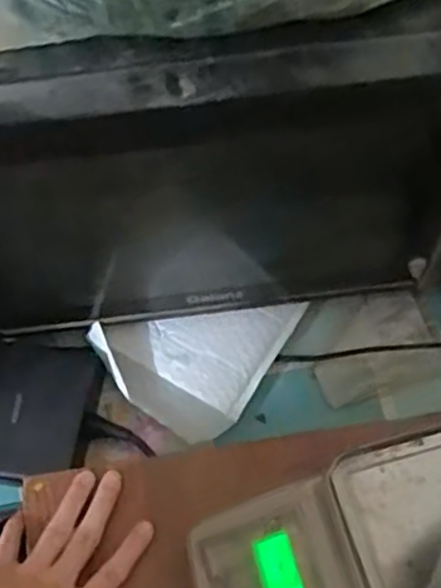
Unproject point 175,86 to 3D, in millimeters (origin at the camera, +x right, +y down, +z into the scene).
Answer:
(-22, -99, 375)

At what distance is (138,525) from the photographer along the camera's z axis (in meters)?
0.456

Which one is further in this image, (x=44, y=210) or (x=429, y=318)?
(x=429, y=318)

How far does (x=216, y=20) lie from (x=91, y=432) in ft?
1.047

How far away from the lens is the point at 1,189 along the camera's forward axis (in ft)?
1.367

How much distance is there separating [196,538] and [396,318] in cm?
28.4

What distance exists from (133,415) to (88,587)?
0.172m

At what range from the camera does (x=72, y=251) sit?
0.490m

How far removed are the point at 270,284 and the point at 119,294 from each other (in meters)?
0.117

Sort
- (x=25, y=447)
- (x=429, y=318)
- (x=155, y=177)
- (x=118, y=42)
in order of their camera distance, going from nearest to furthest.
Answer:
1. (x=118, y=42)
2. (x=155, y=177)
3. (x=25, y=447)
4. (x=429, y=318)

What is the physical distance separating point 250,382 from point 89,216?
0.196 m

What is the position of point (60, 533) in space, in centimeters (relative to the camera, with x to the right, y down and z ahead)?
(-10.3, 15.4, 44.0)

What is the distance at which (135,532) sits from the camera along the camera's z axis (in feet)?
1.479

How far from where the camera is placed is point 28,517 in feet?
1.510

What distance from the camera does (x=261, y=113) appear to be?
0.384m

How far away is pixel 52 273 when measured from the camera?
1.691ft

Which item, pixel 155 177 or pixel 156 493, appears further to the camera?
pixel 156 493

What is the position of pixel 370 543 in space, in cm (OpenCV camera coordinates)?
(7.3, 12.1, 33.1)

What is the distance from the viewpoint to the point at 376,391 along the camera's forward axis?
0.570 metres

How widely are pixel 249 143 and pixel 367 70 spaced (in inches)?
2.79

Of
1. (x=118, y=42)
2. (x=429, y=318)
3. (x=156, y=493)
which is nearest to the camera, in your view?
(x=118, y=42)

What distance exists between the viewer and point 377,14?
1.258ft
